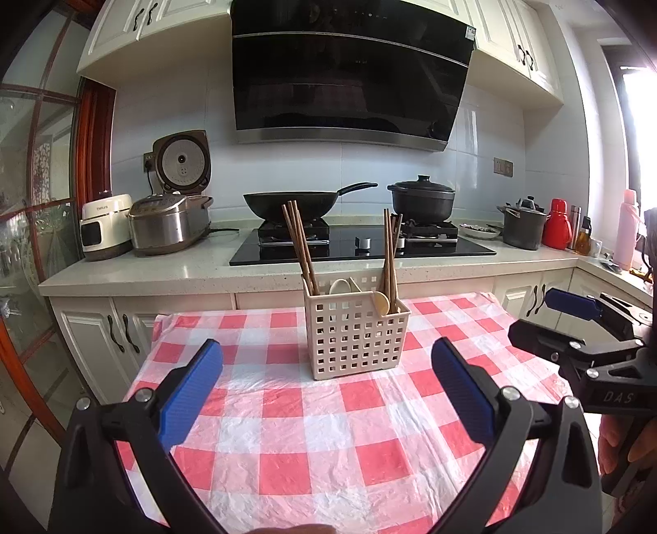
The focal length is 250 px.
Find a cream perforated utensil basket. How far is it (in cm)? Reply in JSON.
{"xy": [350, 340], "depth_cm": 34.8}
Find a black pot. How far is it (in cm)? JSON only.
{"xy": [423, 201], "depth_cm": 76.7}
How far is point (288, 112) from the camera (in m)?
0.82
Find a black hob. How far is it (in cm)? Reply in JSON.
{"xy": [263, 247], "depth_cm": 72.1}
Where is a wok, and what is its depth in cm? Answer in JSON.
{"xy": [313, 204], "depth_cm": 71.7}
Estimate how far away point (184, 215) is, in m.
0.71
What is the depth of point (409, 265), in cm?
59.6
